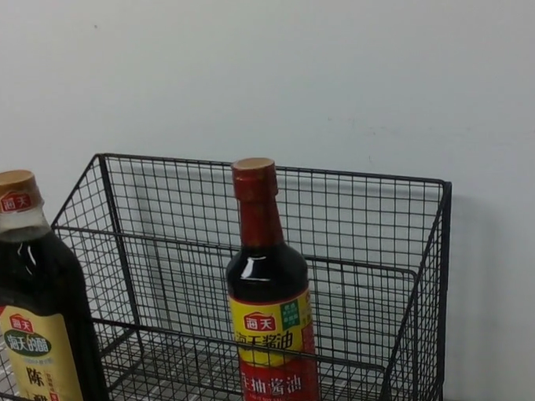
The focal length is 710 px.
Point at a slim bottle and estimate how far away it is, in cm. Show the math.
Pixel: (34, 270)
Opposite edges: (2, 331), (89, 307)
Size in the image = √((89 - 2)² + (331 - 307)²) = 90 px
Physical size ≈ 6.8 cm
Distance from the camera = focal length × physical size / size in the image = 710 × 6.8 / 90 = 53.6 cm
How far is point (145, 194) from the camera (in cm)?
74.9
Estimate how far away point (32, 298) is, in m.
0.54
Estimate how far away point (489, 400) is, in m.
0.72
